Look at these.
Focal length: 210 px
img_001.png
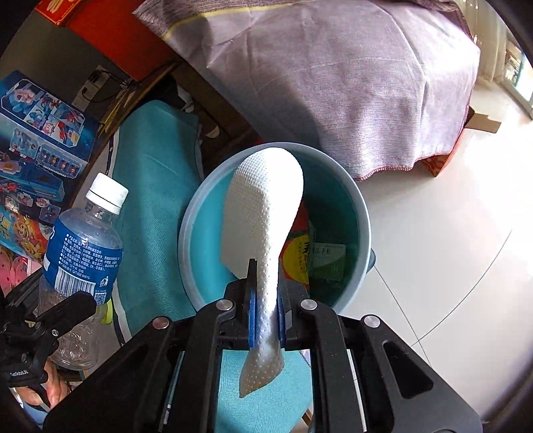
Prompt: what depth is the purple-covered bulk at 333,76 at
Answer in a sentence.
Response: The purple-covered bulk at 333,76 has a depth from the camera of 196 mm.

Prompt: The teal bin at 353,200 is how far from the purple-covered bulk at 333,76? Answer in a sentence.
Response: The purple-covered bulk at 333,76 and the teal bin at 353,200 sit about 152 mm from each other.

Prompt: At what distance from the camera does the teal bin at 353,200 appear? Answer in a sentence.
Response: Measured from the camera, the teal bin at 353,200 is 186 mm away.

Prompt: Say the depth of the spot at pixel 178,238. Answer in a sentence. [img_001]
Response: The z-distance from the camera to the spot at pixel 178,238 is 268 mm.

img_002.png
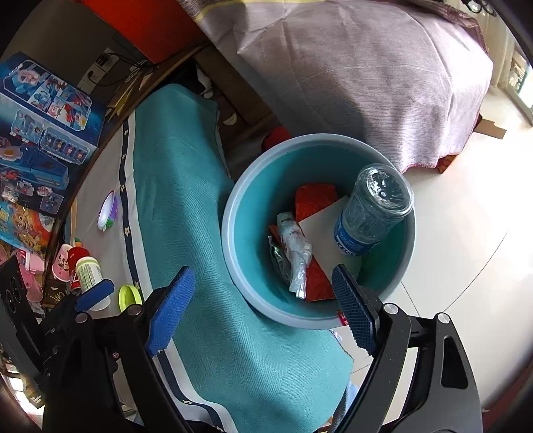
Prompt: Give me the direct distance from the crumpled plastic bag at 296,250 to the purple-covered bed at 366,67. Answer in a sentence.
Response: As the crow flies, the crumpled plastic bag at 296,250 to the purple-covered bed at 366,67 is 278 mm.

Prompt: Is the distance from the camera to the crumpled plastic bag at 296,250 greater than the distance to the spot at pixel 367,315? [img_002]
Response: yes

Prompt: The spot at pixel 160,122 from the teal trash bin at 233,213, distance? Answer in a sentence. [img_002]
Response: The Euclidean distance from the spot at pixel 160,122 to the teal trash bin at 233,213 measures 227 mm.

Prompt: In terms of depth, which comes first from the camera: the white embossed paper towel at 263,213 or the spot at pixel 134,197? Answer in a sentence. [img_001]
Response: From the camera's viewpoint, the closer of the white embossed paper towel at 263,213 and the spot at pixel 134,197 is the white embossed paper towel at 263,213.

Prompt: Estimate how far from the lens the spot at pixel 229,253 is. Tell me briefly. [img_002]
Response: The spot at pixel 229,253 sits 248 mm from the camera.

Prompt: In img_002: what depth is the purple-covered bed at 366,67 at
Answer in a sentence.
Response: Seen from the camera, the purple-covered bed at 366,67 lies at a depth of 198 mm.

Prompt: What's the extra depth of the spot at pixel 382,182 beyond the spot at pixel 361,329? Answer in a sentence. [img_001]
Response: Depth-wise, the spot at pixel 382,182 exceeds the spot at pixel 361,329 by 514 mm.

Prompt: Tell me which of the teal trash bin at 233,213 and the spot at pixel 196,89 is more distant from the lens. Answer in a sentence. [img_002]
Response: Between the spot at pixel 196,89 and the teal trash bin at 233,213, the one that lies farther from the camera is the spot at pixel 196,89.

